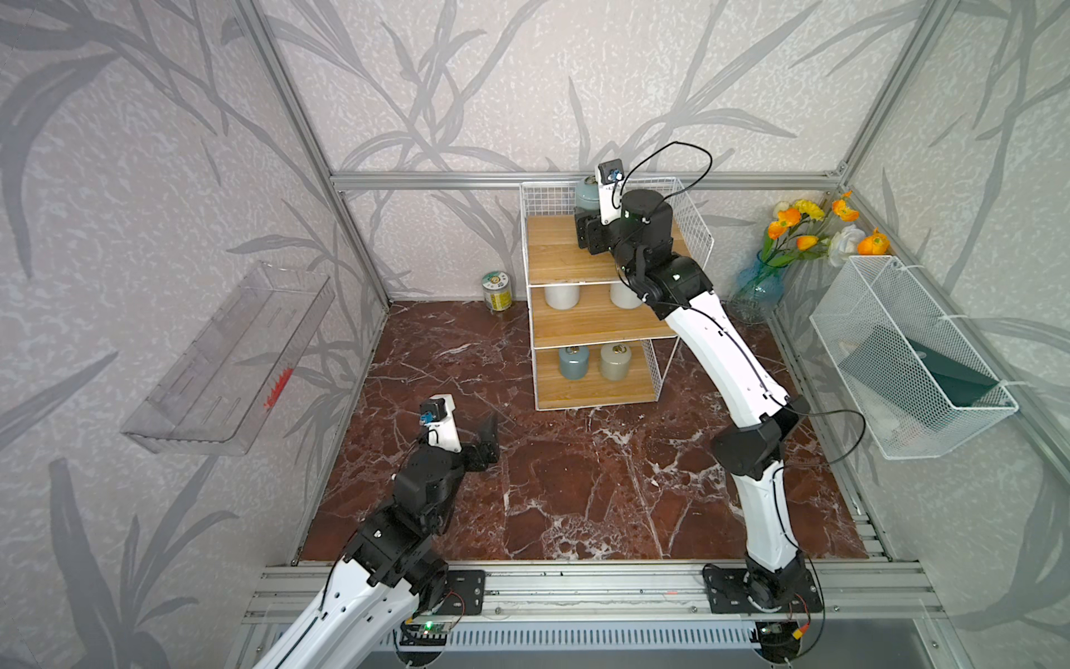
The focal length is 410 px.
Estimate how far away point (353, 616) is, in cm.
49.2
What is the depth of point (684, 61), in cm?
79.9
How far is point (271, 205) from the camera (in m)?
0.801
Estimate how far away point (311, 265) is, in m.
0.930
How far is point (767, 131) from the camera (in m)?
0.901
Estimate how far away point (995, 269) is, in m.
0.649
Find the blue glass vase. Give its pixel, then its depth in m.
(756, 295), 1.126 m
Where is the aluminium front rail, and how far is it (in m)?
(903, 591), 0.764 m
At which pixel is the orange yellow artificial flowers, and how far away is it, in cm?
(800, 229), 105.8 cm
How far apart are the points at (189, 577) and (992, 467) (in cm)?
126.3
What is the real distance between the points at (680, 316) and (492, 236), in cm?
70.4
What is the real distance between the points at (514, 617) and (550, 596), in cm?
7.4
